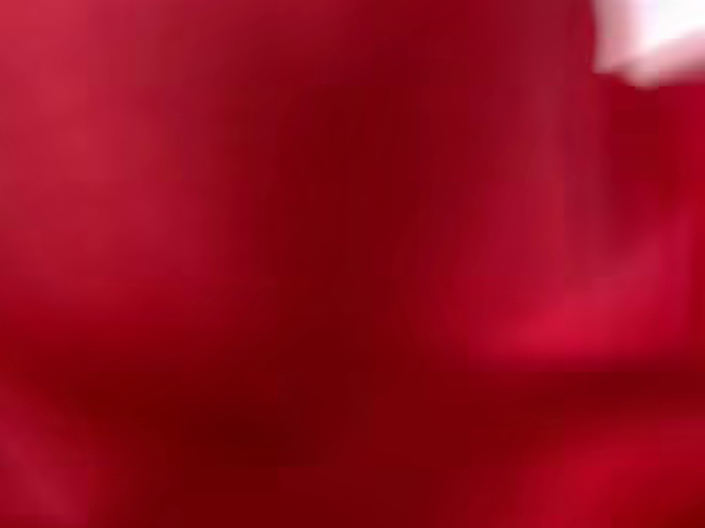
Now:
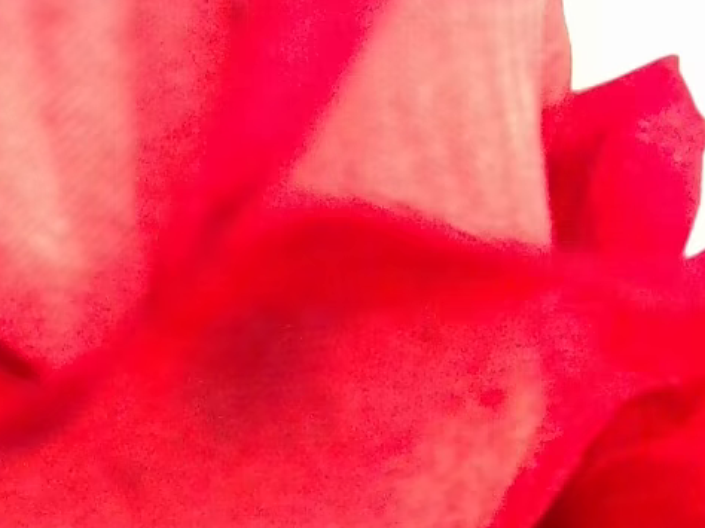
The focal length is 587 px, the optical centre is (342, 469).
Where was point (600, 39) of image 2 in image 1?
out of view
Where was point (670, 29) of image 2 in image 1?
out of view
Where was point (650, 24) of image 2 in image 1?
out of view
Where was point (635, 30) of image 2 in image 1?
out of view
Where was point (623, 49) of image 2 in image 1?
out of view
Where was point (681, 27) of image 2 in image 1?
out of view
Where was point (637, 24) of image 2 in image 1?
out of view
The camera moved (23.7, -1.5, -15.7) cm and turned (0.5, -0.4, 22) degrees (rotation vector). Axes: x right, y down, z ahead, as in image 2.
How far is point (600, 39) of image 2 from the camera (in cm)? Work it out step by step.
In image 1: out of view, so can't triangulate
Estimated depth ≈ 23.0 cm
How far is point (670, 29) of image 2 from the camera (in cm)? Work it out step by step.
In image 1: out of view, so can't triangulate
Estimated depth ≈ 23.0 cm
